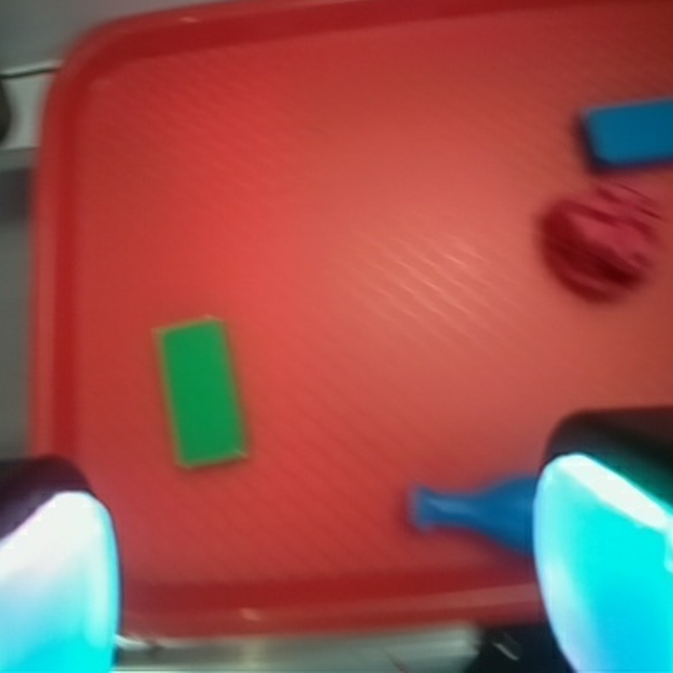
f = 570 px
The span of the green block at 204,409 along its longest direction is 7.3 cm.
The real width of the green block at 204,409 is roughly 3.6 cm.
